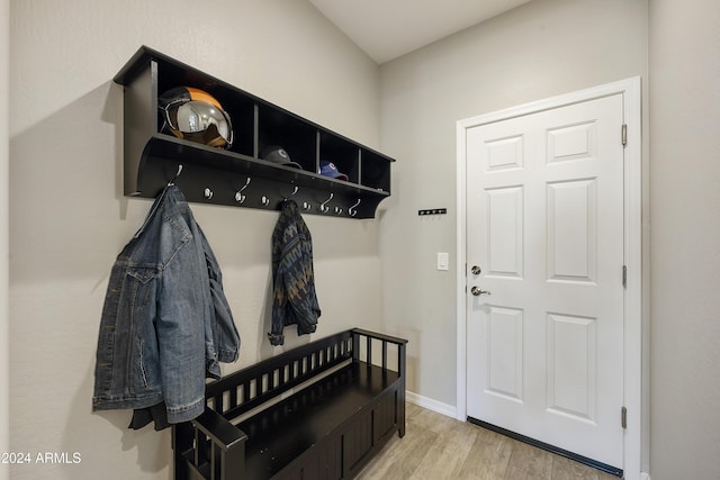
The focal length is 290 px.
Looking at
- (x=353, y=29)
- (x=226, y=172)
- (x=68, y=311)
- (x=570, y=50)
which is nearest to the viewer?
(x=68, y=311)

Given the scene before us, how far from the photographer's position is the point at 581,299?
5.66 feet

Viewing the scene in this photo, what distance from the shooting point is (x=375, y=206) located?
2.24 meters

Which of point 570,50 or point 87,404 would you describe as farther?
point 570,50

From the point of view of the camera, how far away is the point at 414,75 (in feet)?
7.75

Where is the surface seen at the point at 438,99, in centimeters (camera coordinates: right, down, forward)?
(61, -109, 224)

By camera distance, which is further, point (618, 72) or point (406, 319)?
point (406, 319)

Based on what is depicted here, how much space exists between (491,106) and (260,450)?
241cm

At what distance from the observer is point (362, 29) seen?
2.13 m

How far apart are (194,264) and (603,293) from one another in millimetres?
2109

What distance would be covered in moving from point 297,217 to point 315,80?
0.99 metres

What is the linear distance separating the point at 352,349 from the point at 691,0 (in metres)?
2.35

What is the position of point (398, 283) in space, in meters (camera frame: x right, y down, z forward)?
(0.33, 0.37, 2.45)

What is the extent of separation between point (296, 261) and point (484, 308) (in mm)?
1365

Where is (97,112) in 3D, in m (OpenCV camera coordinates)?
(-0.95, -0.46, 1.04)

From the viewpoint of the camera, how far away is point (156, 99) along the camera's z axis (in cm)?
96

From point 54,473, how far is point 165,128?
123 centimetres

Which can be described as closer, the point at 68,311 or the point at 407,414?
the point at 68,311

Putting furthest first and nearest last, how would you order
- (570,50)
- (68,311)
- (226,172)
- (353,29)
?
(353,29), (570,50), (226,172), (68,311)

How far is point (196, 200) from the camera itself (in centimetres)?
131

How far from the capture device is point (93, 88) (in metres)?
1.04

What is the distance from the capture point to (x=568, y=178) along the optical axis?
68.8 inches

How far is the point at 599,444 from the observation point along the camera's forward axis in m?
1.67
